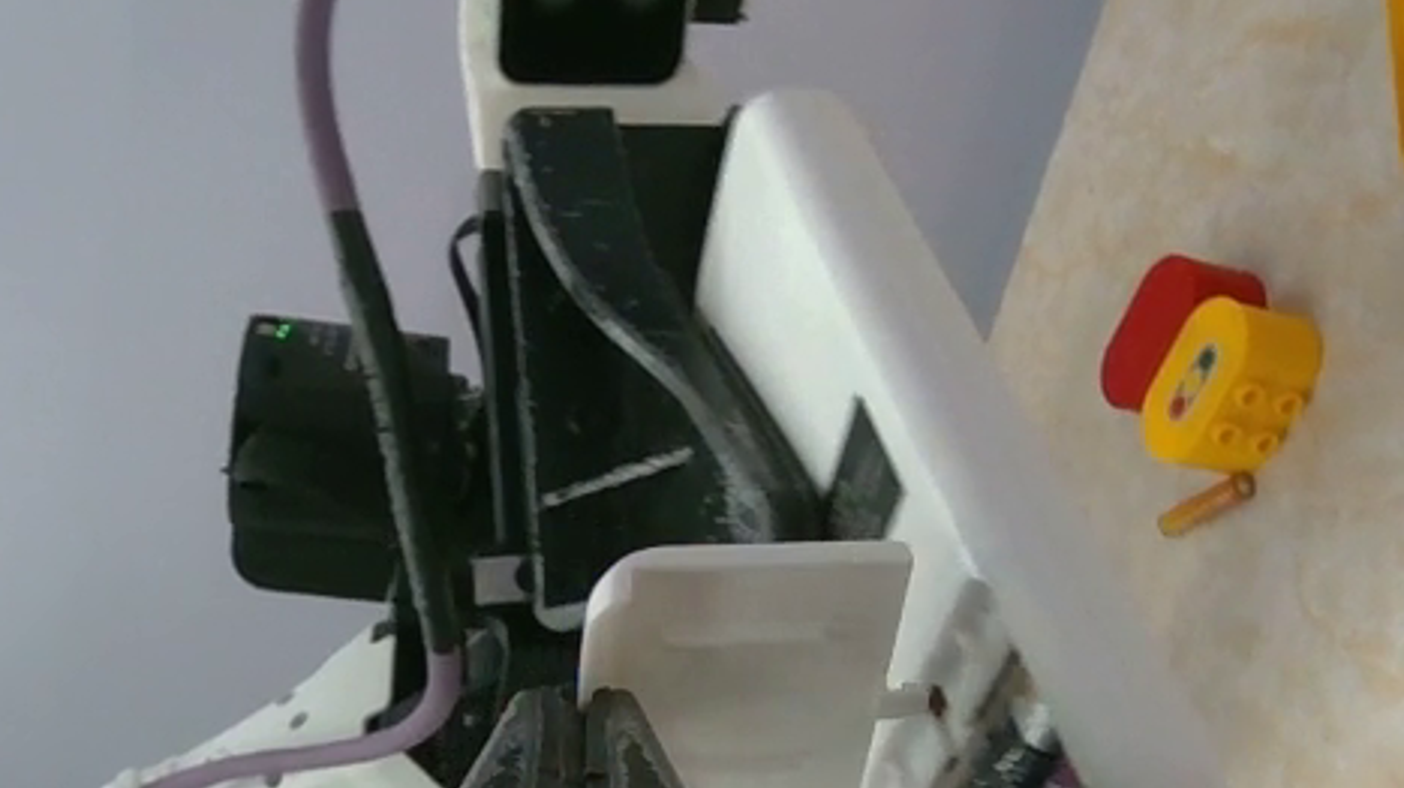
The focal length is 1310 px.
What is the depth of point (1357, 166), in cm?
44.8
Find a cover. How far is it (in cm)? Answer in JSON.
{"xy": [750, 645], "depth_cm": 14.0}
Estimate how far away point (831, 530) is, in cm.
17.7
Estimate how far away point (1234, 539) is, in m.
0.480
